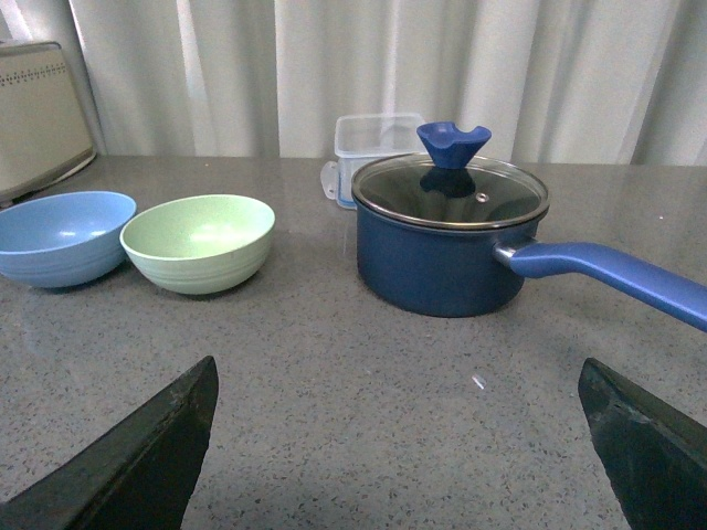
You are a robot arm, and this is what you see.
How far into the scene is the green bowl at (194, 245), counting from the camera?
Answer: 446 millimetres
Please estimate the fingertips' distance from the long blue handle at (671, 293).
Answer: 210 millimetres
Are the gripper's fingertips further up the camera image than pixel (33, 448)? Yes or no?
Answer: yes
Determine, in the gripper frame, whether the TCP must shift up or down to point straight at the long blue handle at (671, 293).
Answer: down
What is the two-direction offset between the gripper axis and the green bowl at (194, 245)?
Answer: 170 millimetres to the left and 132 millimetres down
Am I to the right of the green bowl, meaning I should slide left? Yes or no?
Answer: yes
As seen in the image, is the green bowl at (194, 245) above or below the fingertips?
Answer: above
